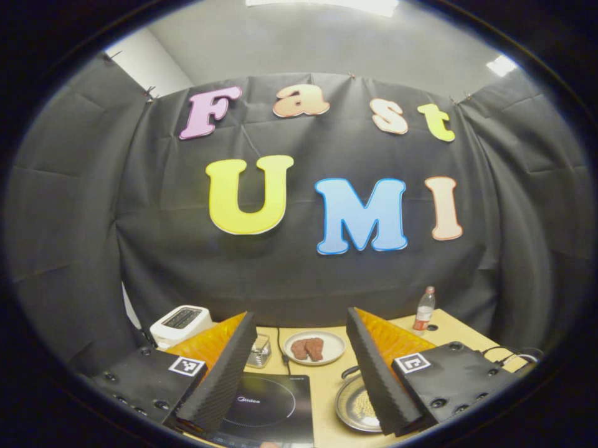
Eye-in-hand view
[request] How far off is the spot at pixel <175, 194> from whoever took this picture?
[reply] 0.727 meters
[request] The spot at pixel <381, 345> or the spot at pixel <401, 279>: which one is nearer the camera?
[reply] The spot at pixel <381, 345>
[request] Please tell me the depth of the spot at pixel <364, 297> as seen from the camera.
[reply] 0.734 meters
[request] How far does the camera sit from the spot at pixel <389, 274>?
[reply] 0.730 meters
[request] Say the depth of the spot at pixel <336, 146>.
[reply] 0.779 meters
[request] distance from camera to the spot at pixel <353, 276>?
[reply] 0.731 meters
